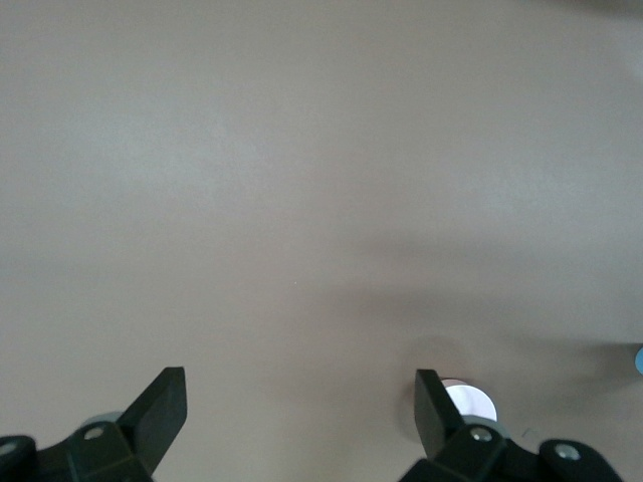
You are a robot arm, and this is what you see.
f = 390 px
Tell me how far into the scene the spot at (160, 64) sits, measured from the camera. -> 55.5 cm
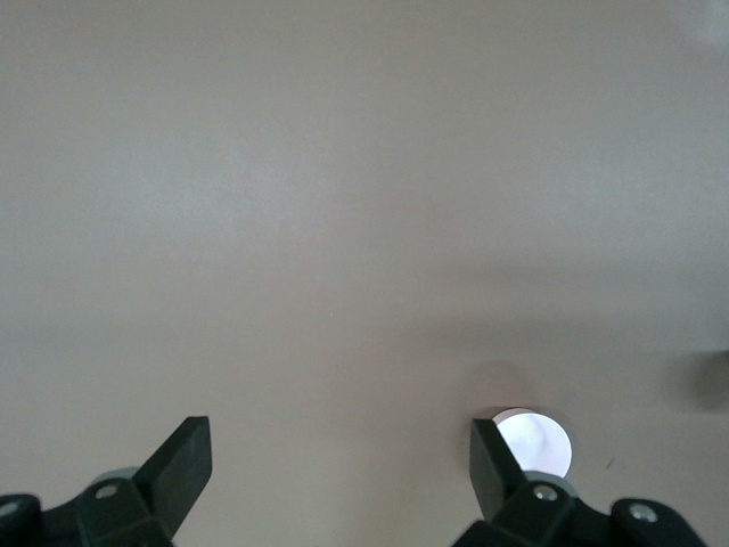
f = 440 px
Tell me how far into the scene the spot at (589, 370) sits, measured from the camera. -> 61.8 cm
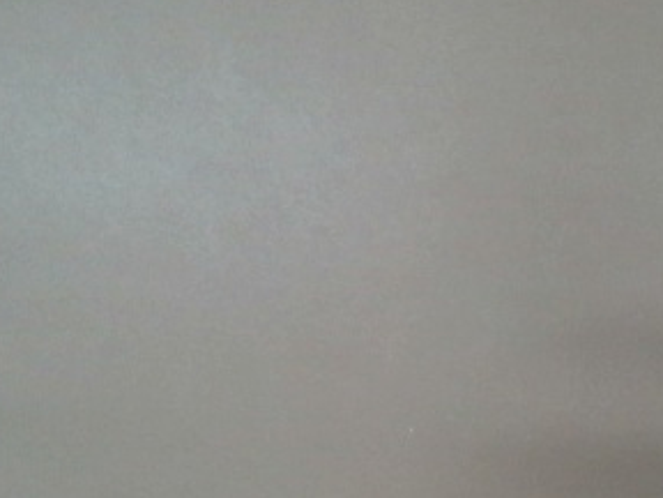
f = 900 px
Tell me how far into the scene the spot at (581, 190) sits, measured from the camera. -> 57.0 cm
